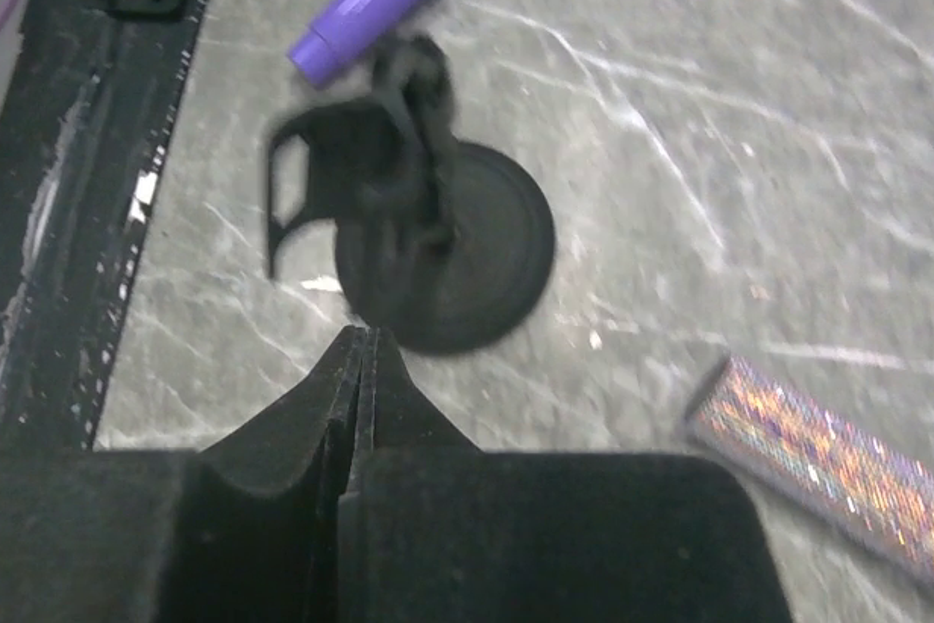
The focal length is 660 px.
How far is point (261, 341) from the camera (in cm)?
35.6
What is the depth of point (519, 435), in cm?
32.3
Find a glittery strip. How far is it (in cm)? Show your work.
Position in the image: (825, 463)
Edge pixels: (846, 531), (895, 452)
Size in pixels = √((895 - 846)² + (531 - 452)²) = 93 px
Physical size ≈ 3.8 cm
Depth = focal length · physical size / size in pixels = 660 · 3.8 / 93 = 27.0 cm
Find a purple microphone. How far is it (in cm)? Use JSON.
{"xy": [352, 31], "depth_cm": 36.7}
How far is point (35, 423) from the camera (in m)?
0.364
